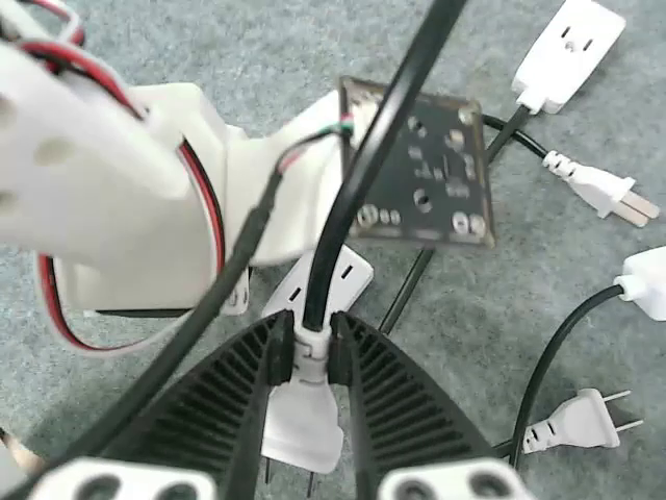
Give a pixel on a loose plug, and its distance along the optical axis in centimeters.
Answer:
(595,191), 21.3 centimeters

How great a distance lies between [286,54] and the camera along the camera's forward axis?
25.3 centimetres

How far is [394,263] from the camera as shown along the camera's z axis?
225 mm

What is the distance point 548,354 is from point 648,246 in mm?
77

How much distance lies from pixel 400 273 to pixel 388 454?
0.15 meters

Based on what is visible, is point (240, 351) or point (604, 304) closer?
point (240, 351)

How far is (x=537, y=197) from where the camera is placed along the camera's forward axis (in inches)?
9.05

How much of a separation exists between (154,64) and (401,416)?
0.790ft

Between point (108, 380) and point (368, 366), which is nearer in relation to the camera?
point (368, 366)

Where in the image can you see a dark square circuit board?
(417, 177)

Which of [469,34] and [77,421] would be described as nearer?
[77,421]

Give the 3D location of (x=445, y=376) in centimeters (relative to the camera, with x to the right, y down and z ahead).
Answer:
(4.6, 5.7, 21.3)

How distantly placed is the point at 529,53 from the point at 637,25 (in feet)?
0.25

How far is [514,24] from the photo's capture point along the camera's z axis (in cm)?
25.1

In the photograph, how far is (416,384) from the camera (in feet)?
0.32

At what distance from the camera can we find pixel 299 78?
25.0 cm

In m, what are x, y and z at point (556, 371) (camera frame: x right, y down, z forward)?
(0.095, 0.054, 0.212)

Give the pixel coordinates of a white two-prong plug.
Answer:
[302,416]

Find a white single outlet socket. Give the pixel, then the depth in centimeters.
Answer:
[566,41], 22.1 centimeters

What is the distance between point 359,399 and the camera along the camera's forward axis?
95 millimetres

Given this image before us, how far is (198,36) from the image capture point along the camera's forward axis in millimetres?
258
